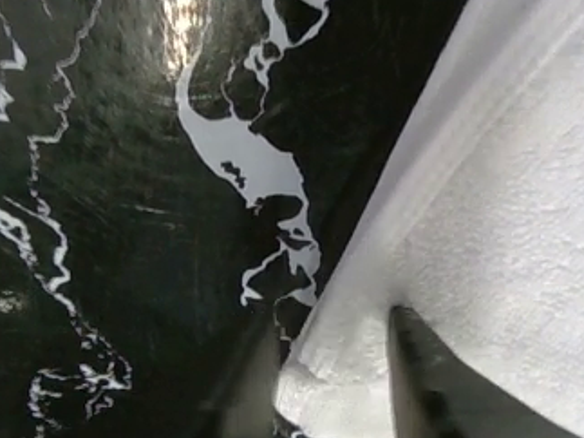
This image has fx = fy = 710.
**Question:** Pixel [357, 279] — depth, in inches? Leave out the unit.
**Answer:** 5.9

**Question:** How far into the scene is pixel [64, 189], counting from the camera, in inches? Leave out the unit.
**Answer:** 5.8

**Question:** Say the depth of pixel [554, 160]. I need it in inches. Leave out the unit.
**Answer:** 5.2

